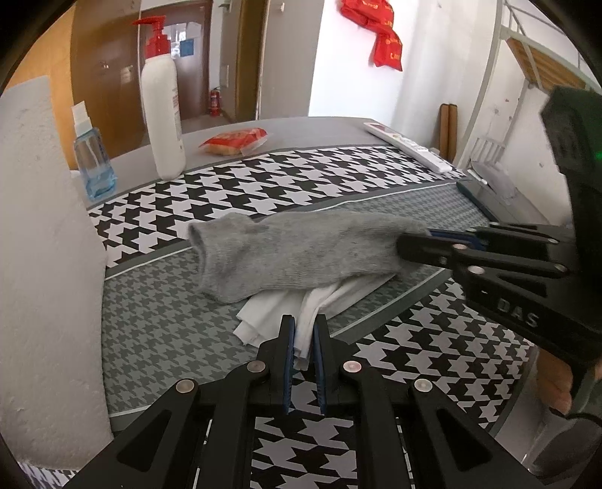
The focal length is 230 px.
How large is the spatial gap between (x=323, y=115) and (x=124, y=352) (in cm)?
143.2

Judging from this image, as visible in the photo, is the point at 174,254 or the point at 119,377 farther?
the point at 174,254

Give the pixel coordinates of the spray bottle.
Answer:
(93,166)

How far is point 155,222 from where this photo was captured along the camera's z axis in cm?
17.8

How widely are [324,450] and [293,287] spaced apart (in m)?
0.094

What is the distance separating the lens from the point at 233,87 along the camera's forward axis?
2.072 metres

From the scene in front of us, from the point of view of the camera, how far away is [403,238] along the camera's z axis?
14.4cm

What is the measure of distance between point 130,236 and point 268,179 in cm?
15.1

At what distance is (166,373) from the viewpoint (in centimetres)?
10.3

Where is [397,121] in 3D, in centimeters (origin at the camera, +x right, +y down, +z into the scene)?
(72.6, -107.6, 143.0)

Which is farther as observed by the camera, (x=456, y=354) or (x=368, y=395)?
(x=456, y=354)

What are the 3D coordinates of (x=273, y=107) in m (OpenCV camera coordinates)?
(-0.220, -1.161, 1.450)

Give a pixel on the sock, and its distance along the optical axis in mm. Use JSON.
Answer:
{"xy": [301, 251], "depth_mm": 149}

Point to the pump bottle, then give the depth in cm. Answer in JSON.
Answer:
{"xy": [161, 113], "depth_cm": 16.4}

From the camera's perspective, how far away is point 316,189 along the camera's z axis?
22.8 cm

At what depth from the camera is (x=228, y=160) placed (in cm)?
25.7

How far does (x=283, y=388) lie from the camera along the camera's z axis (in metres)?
0.071

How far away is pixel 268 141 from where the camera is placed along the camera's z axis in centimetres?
30.2

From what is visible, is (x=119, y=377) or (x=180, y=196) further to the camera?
(x=180, y=196)

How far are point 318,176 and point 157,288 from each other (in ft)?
0.645

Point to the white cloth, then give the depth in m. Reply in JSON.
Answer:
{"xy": [301, 311], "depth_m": 0.129}
